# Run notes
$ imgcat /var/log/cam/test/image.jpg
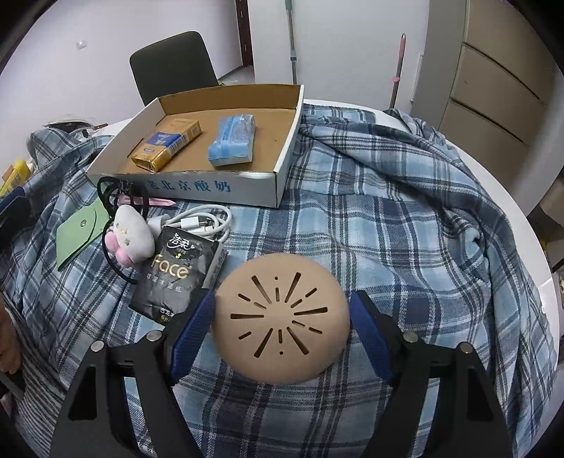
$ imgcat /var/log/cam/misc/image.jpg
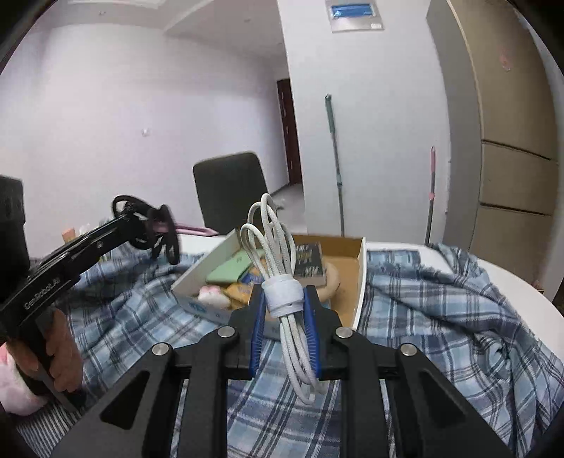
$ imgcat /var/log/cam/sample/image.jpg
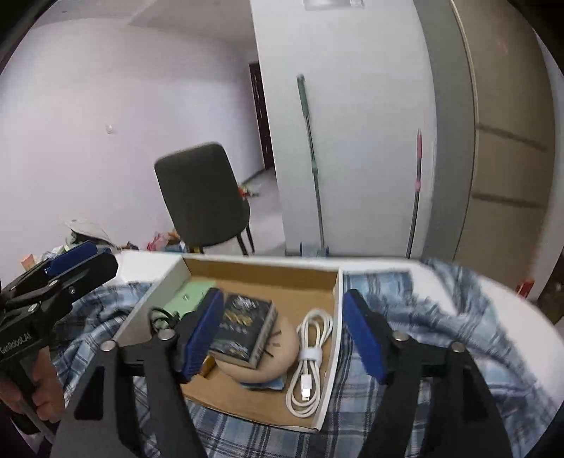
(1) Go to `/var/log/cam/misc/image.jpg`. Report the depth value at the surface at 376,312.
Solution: 0.242 meters
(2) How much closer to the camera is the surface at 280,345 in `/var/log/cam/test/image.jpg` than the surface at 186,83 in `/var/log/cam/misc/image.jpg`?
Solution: 1.635 meters
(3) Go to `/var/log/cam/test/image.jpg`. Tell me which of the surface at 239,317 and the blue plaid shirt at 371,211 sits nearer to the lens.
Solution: the surface at 239,317
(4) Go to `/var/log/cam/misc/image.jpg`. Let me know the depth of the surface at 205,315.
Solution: 0.259 meters
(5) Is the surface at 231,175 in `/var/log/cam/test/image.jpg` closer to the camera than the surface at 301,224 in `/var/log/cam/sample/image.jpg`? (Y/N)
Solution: Y
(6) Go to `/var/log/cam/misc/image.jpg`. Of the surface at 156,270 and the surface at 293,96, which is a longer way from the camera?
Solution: the surface at 293,96
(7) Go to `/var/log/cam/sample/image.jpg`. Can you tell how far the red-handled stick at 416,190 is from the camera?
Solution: 0.753 meters
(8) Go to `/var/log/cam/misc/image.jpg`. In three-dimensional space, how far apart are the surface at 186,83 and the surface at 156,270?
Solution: 2.345 meters
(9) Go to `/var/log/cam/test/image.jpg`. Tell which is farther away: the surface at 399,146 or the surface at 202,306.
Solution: the surface at 399,146
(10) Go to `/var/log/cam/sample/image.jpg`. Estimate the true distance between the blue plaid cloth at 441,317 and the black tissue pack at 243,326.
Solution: 0.204 meters
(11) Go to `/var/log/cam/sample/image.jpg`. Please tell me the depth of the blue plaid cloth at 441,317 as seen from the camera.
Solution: 0.173 meters
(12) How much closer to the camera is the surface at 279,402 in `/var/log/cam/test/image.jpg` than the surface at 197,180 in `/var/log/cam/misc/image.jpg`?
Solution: 0.925 meters
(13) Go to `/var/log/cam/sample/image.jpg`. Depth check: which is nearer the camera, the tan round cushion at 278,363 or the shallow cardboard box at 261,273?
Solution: the tan round cushion
